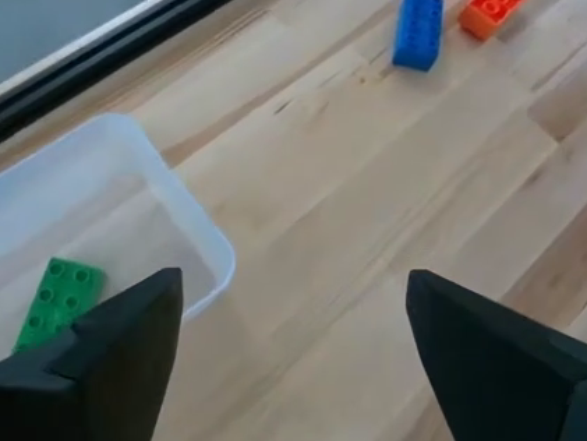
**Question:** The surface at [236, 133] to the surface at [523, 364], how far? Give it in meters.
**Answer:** ~0.290 m

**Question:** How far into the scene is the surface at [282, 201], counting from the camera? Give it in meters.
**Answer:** Close to 0.322 m.

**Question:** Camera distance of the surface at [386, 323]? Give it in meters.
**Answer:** The surface at [386, 323] sits about 0.304 m away.

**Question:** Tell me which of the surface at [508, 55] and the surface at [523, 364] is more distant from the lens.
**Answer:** The surface at [508, 55] is the farther one.

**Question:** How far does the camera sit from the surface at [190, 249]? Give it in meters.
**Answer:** That's 0.302 m.

